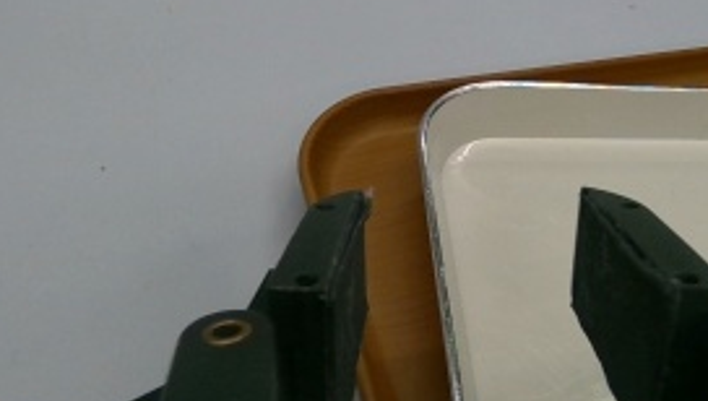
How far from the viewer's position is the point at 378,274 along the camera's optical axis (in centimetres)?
15.3

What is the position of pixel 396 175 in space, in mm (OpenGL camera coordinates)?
(14, 8, -178)

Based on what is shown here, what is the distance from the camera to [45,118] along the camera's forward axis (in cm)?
19.6

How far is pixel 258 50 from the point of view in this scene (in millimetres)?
224

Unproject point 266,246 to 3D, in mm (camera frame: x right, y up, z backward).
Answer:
(-24, -13, -163)

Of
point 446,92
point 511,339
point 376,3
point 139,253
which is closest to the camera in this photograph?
point 511,339

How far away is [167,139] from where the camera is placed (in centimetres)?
19.1

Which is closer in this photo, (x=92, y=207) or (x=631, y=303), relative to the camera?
(x=631, y=303)

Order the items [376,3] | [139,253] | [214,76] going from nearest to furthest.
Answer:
[139,253]
[214,76]
[376,3]

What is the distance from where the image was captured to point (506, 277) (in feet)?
0.501

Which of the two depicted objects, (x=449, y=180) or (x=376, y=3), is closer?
(x=449, y=180)

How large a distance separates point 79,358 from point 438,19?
0.185 m

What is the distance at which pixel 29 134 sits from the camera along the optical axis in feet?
0.627

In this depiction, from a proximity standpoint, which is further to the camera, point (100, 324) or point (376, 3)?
point (376, 3)

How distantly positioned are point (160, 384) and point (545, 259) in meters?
0.105

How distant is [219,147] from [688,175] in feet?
0.513

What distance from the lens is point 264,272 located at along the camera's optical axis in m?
0.157

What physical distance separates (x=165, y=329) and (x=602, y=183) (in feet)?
0.448

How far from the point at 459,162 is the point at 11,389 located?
5.22 inches

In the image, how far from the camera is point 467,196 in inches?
6.79

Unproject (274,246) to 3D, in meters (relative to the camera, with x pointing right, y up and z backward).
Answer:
(-0.022, -0.013, -0.163)

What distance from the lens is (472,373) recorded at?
133 mm

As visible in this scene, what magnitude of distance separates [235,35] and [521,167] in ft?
0.413
